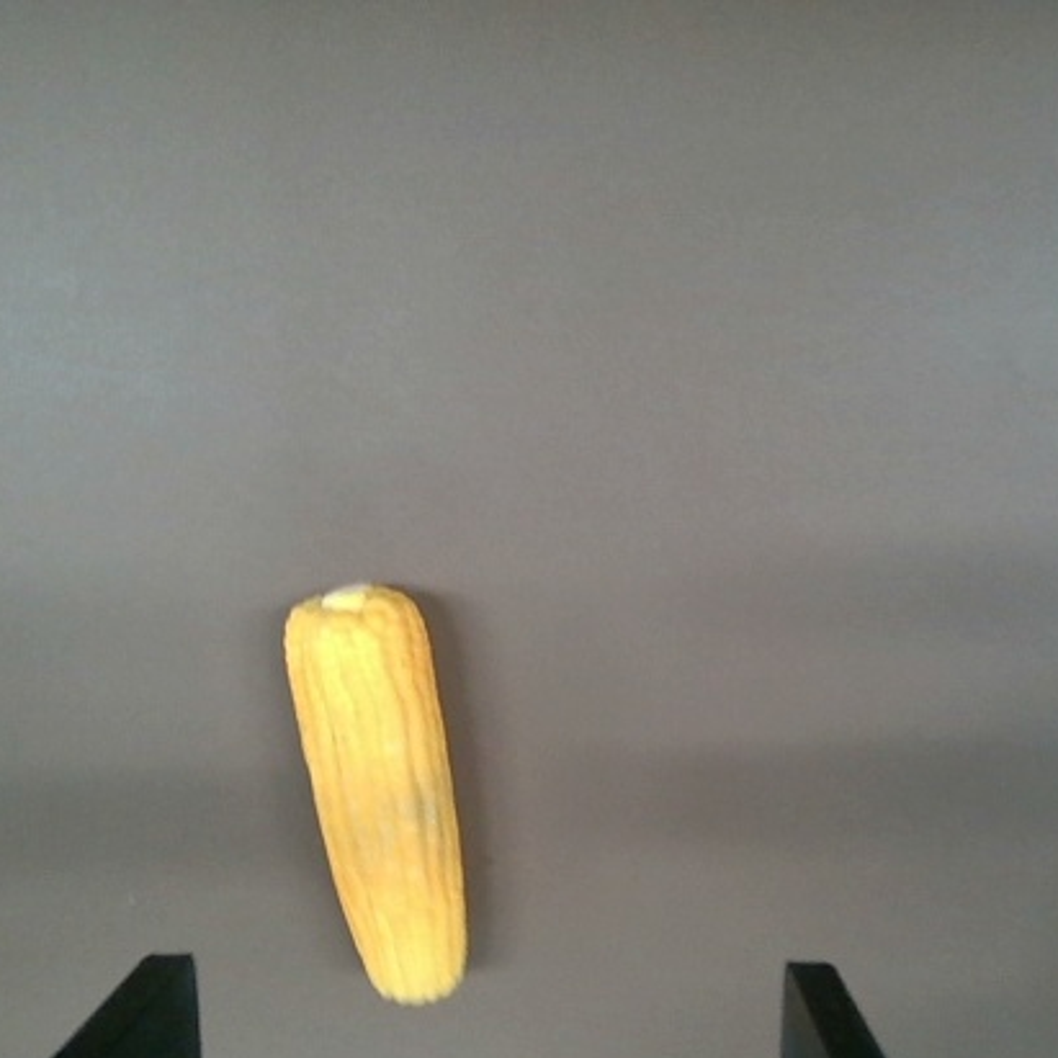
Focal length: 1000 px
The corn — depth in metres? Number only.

0.332

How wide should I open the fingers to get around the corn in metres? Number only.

0.047

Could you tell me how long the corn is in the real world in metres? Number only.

0.158

